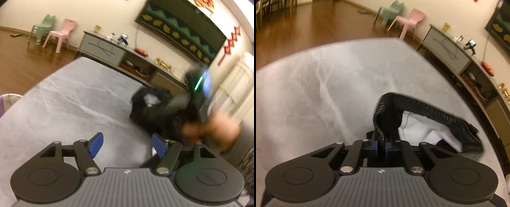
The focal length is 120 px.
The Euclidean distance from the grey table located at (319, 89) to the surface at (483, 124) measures 61.0in.
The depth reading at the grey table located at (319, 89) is 7.7in.
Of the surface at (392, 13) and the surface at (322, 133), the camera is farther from the surface at (392, 13).
